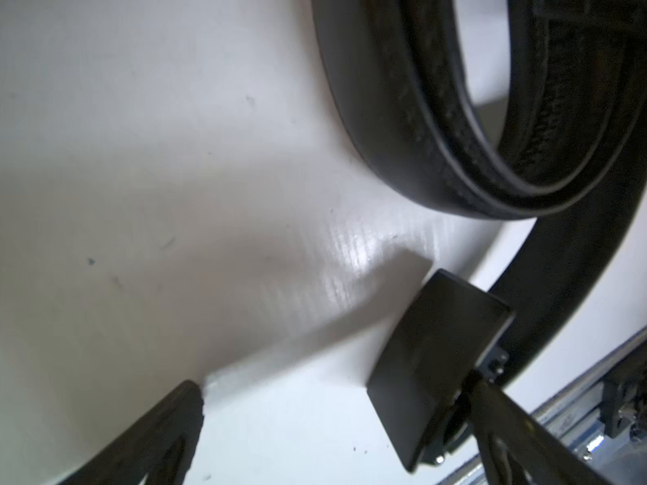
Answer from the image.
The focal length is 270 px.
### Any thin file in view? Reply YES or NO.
NO

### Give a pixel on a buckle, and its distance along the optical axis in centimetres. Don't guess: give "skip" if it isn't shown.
[433, 365], 10 cm

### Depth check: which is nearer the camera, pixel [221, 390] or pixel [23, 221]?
Pixel [23, 221]

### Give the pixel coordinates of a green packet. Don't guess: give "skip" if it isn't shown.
skip

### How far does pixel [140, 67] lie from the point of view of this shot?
7 cm

